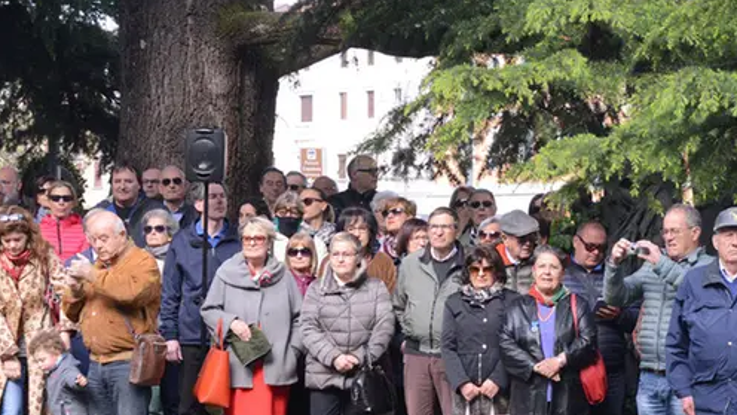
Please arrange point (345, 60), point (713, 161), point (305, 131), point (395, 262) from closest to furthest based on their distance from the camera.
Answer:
point (713, 161) → point (395, 262) → point (345, 60) → point (305, 131)

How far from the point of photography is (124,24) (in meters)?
14.4

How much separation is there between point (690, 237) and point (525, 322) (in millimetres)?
1158

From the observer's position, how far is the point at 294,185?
12.9 meters

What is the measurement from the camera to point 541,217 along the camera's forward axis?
1105 centimetres

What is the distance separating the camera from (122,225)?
980cm

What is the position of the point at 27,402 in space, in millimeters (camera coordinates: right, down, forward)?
(-2320, 1327, 10081)

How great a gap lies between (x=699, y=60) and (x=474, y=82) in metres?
1.44

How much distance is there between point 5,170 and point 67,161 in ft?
11.1

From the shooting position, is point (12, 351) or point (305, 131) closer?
point (12, 351)

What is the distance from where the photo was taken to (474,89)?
31.0 ft

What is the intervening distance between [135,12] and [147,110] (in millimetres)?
976

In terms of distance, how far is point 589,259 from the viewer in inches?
382

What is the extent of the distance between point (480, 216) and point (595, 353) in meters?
2.51

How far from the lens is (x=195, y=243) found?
34.8 ft

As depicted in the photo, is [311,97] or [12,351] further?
[311,97]

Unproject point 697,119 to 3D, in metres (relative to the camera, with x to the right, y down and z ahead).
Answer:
(1.87, -0.50, 8.21)

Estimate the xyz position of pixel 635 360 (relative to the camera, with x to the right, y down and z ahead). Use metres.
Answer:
(1.84, 1.06, 9.97)

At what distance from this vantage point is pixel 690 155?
8.55 meters

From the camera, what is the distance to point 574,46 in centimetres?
980

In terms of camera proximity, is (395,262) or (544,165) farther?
(395,262)

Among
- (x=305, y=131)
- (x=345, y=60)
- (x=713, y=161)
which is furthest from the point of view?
(x=305, y=131)

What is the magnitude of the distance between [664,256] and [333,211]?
3.92 metres
